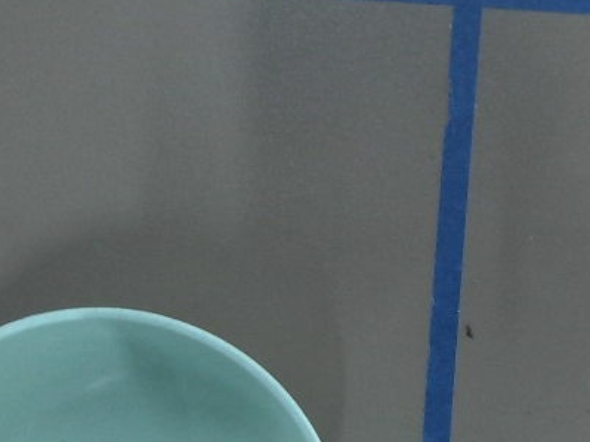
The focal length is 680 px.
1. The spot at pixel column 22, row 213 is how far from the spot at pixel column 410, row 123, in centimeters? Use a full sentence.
The spot at pixel column 410, row 123 and the spot at pixel column 22, row 213 sit about 13.9 cm from each other.
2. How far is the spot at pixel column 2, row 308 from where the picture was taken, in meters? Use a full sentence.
The distance from the camera to the spot at pixel column 2, row 308 is 0.244 m.
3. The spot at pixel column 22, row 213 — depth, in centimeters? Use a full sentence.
The range from the camera to the spot at pixel column 22, row 213 is 24.5 cm.
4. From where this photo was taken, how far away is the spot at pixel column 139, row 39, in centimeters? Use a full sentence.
The spot at pixel column 139, row 39 appears at a camera distance of 24.5 cm.
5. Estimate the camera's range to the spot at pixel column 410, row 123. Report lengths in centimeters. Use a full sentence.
Along the camera's viewing axis, the spot at pixel column 410, row 123 is 24.0 cm out.
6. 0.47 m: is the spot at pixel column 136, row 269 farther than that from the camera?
No.
